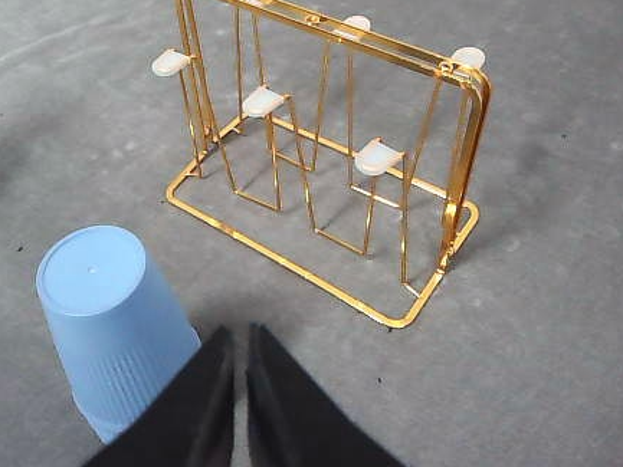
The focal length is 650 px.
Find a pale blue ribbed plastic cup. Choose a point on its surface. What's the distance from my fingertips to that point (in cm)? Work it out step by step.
Where the fingertips would meet: at (242, 347), depth ≈ 12.3 cm
Pale blue ribbed plastic cup: at (125, 338), depth ≈ 32.2 cm
Ahead = object depth − fingertip depth = 32.2 − 12.3 = 19.9 cm
Right of the fingertips ≈ -5.6 cm
Down from the fingertips ≈ 4.3 cm
Distance = √(ahead² + right² + down²) = √(19.9² + (-5.6)² + 4.3²) = 21.1 cm
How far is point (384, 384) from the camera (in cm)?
42.3
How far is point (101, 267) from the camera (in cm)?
31.9
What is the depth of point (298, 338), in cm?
45.1
